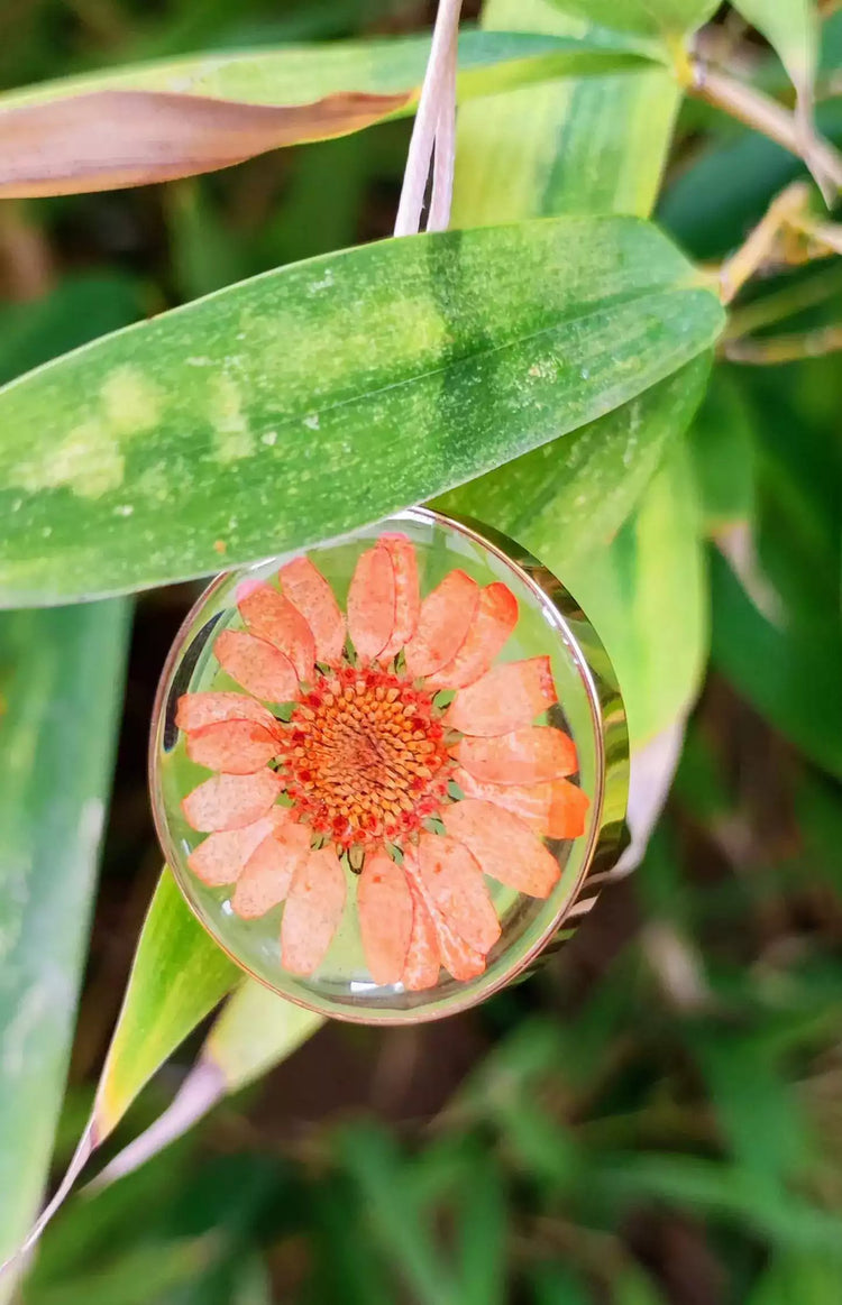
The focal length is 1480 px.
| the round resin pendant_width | 3.0cm |
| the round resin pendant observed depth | 8.5cm |
